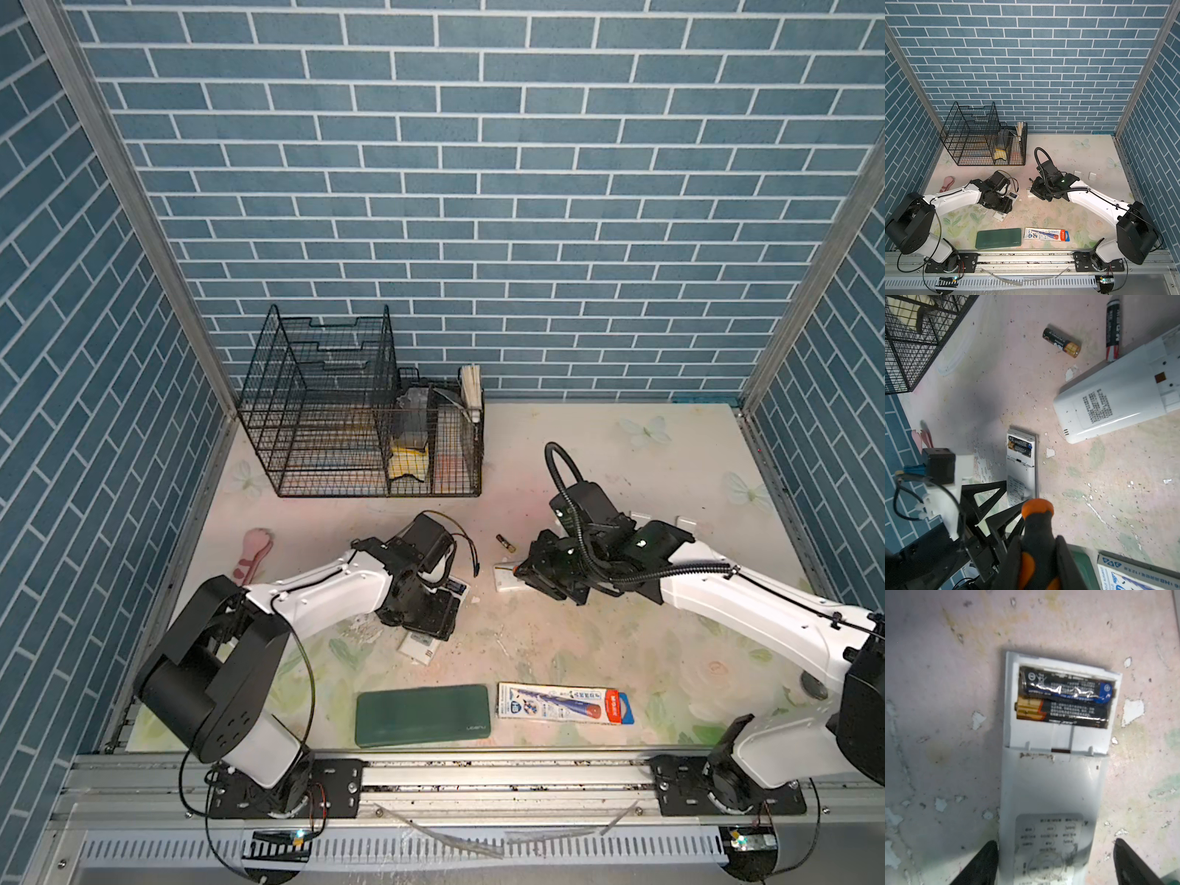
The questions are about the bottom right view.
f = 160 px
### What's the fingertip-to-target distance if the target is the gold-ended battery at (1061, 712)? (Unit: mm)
70mm

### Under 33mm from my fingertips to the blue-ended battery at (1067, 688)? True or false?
False

